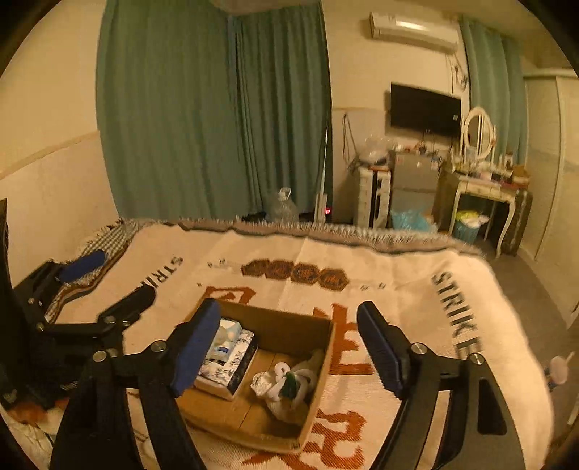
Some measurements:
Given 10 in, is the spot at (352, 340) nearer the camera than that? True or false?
False.
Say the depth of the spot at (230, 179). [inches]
Approx. 79.1 in.
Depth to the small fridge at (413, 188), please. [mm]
Approx. 1592 mm.
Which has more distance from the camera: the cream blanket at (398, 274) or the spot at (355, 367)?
The cream blanket at (398, 274).
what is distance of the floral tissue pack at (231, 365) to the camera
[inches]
Approx. 11.5 in.
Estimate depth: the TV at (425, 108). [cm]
Approx. 144.9 cm.
